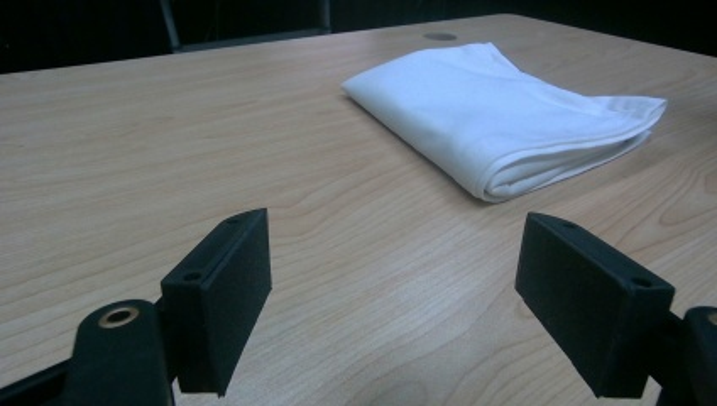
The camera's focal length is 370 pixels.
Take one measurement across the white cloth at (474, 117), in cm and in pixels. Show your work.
Real size ≈ 20.8 cm
Edge pixels: (351, 78), (607, 160)
Size in pixels = √((607 − 351)² + (160 − 78)²) = 269 px
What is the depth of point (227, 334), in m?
0.07
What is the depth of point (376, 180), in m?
0.23
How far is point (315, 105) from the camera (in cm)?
32.4
